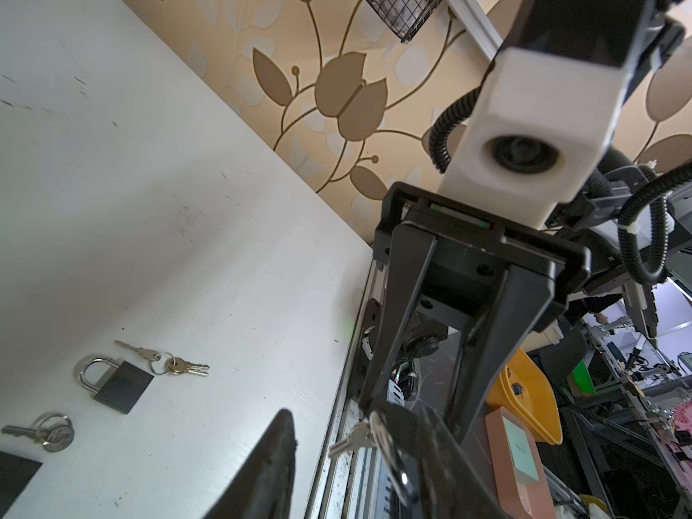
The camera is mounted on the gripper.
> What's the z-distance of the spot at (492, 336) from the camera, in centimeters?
11.5 centimeters.
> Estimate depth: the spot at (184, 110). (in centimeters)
50.2 centimeters.
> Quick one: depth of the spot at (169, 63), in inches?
21.3 inches.
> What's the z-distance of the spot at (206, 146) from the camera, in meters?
0.491 meters.
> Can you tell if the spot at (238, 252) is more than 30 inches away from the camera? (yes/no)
No.
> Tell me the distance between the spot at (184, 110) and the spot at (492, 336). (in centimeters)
57.4 centimeters.
